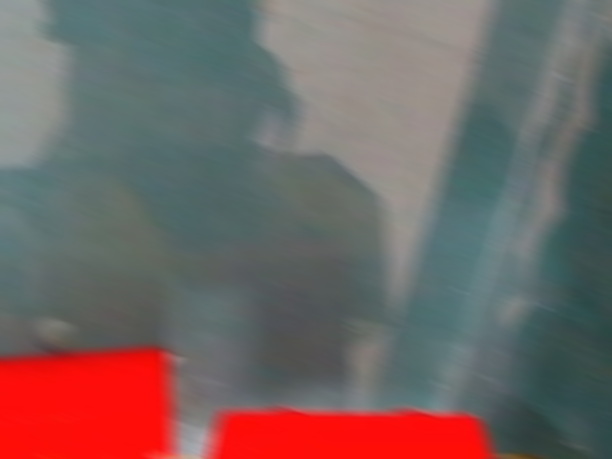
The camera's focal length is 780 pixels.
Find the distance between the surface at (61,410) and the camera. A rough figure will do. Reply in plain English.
As far as I can tell, the surface at (61,410) is 10 centimetres from the camera.
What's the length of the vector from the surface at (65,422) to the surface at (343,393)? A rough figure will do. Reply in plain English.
The surface at (65,422) and the surface at (343,393) are 5 centimetres apart.
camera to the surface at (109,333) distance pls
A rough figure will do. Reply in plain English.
The depth of the surface at (109,333) is 12 centimetres.
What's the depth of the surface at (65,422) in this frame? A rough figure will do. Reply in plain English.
The camera depth at the surface at (65,422) is 10 centimetres.
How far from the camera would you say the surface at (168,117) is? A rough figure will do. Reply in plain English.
As far as I can tell, the surface at (168,117) is 11 centimetres from the camera.
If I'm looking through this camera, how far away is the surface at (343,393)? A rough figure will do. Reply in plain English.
The distance between the lens and the surface at (343,393) is 13 centimetres.
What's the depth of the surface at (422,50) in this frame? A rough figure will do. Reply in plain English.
The image puts the surface at (422,50) at a depth of 11 centimetres.
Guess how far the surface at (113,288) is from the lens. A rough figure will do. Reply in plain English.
From the viewpoint of this photo, the surface at (113,288) is 12 centimetres away.
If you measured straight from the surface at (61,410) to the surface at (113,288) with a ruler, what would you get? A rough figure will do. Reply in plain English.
The segment joining the surface at (61,410) and the surface at (113,288) has a length of 2 centimetres.
